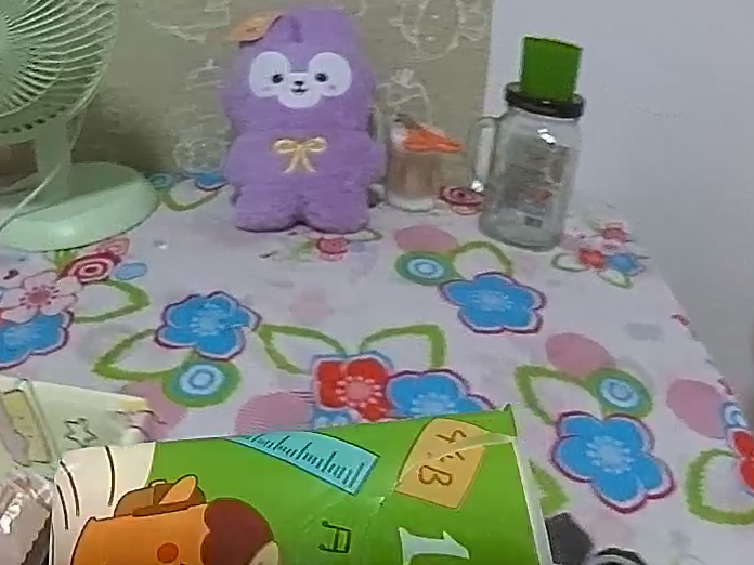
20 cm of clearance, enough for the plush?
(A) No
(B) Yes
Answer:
B
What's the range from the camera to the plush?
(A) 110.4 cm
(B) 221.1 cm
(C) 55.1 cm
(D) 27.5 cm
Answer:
C
